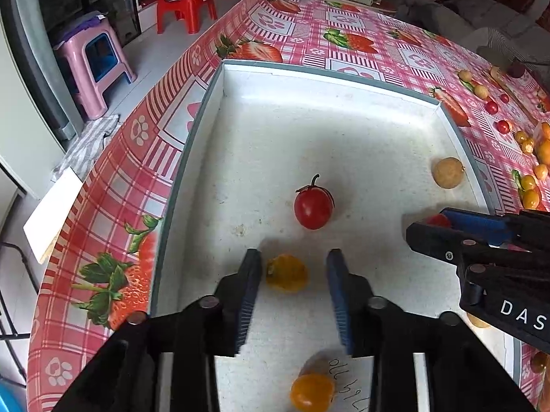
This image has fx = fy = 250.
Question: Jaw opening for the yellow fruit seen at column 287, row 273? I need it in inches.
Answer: The real-world width of the yellow fruit seen at column 287, row 273 is close to 0.8 inches.

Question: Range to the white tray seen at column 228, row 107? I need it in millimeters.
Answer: The camera is separated from the white tray seen at column 228, row 107 by 190 millimeters.

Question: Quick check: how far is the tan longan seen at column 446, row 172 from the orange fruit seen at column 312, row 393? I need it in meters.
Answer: Taking depth into account, the tan longan seen at column 446, row 172 and the orange fruit seen at column 312, row 393 are 0.177 meters apart.

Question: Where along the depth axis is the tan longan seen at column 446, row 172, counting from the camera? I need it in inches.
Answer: The depth of the tan longan seen at column 446, row 172 is 6.6 inches.

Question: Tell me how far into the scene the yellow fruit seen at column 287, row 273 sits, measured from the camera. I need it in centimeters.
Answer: The z-distance from the camera to the yellow fruit seen at column 287, row 273 is 11.3 centimeters.

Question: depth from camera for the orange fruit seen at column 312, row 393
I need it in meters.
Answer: Seen from the camera, the orange fruit seen at column 312, row 393 lies at a depth of 0.081 meters.

